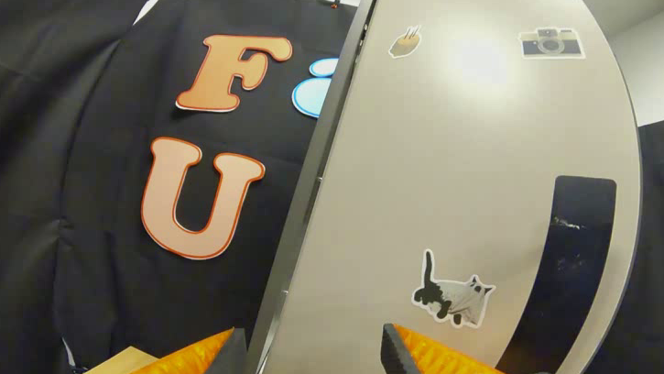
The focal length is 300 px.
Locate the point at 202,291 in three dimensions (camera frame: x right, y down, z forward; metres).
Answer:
(-0.351, 0.322, 0.699)

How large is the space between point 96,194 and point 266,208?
52.1cm

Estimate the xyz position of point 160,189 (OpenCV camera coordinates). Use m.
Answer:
(-0.461, 0.003, 0.696)

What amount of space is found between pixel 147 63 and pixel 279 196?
660 millimetres

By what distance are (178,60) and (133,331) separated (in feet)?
3.217

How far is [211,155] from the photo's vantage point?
2.394 feet

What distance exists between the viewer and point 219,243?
2.313 feet

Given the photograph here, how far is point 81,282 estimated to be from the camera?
0.593 m

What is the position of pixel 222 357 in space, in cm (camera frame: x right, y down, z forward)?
(-4.8, 8.6, 10.3)

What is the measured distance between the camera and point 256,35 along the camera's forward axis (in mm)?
812

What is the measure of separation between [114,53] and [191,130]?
0.469 metres

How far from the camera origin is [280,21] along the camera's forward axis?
2.738 ft

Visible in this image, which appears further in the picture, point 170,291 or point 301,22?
point 301,22

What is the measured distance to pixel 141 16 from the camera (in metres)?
0.747

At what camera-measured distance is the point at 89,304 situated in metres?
0.596

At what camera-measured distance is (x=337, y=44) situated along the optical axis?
2.731 feet

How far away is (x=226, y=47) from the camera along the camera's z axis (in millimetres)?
780

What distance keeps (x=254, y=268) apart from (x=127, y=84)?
741 mm

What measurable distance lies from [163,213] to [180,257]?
0.473ft
